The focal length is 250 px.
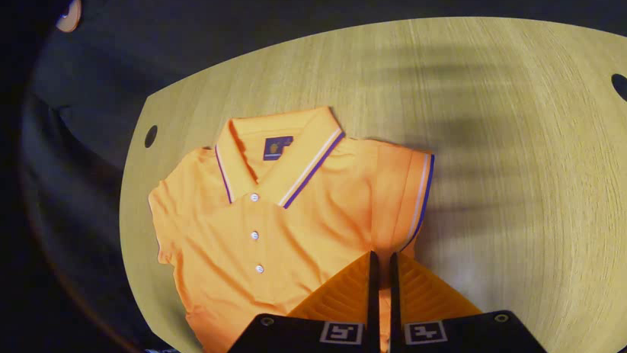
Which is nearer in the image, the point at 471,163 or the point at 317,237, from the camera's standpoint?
the point at 471,163

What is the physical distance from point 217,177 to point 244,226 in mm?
85

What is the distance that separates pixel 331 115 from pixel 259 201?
5.17 inches

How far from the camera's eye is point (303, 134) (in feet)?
0.840

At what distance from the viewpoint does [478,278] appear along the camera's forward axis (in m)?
0.161

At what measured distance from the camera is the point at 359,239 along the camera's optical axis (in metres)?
0.212

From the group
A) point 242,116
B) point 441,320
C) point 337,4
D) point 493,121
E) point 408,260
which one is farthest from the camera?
point 242,116

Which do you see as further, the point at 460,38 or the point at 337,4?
the point at 337,4

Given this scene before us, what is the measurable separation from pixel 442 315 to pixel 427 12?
366 mm

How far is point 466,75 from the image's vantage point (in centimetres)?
20.6

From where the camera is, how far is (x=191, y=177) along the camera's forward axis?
0.330 meters

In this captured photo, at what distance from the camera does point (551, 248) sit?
0.131 m

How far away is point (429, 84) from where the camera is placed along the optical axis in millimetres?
223

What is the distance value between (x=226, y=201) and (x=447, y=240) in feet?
0.808

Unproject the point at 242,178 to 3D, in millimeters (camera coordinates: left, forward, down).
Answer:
(84, 282, 4)

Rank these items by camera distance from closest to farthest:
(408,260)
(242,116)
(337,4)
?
(408,260) < (337,4) < (242,116)

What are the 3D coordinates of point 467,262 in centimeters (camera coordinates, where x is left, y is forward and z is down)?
(-12.6, 16.9, 9.0)

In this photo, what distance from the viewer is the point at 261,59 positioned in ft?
1.152

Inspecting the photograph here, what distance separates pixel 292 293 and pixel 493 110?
29.3cm

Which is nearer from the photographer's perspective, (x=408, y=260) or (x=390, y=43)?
(x=408, y=260)

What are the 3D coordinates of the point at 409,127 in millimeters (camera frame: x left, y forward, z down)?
(-93, 222, -54)

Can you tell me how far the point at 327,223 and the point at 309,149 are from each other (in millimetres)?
86

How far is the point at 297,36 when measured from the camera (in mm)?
326
